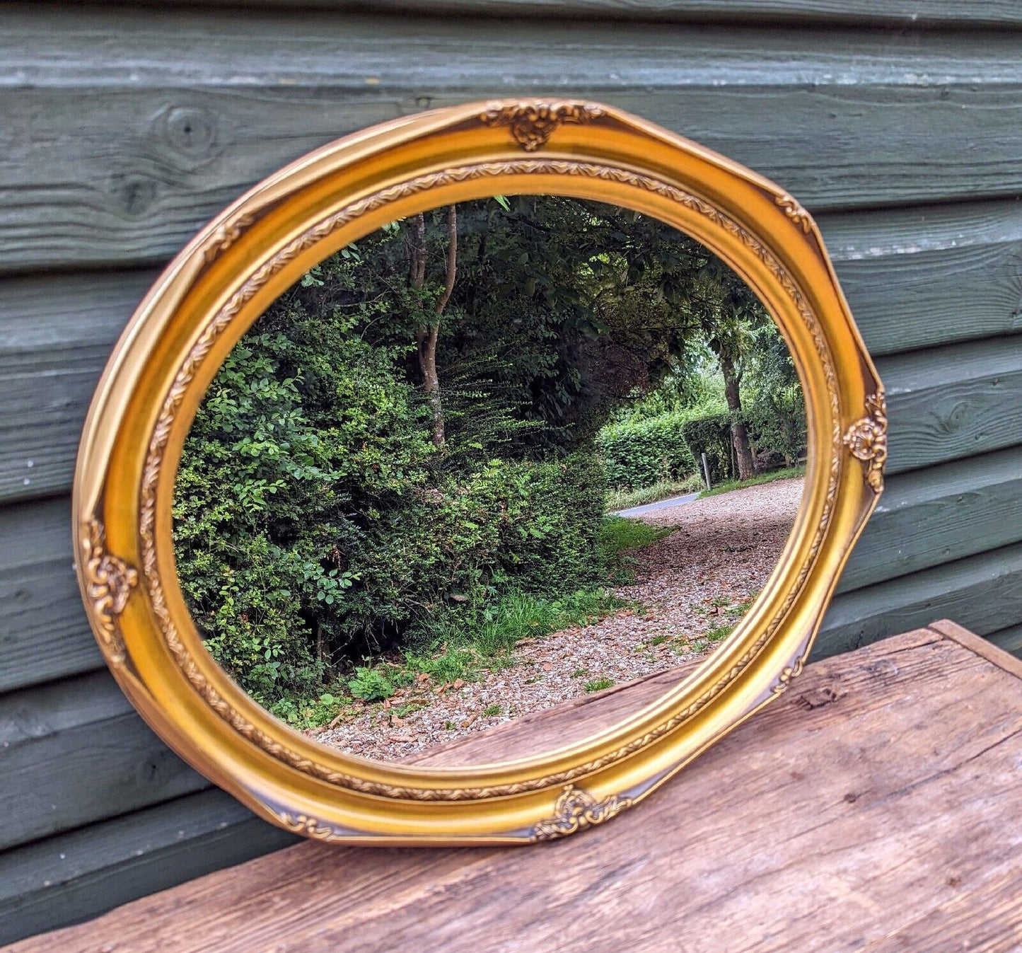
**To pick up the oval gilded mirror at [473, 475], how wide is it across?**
24.6 in

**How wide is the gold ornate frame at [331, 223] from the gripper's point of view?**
23.9 in

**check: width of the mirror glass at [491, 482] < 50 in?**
Yes

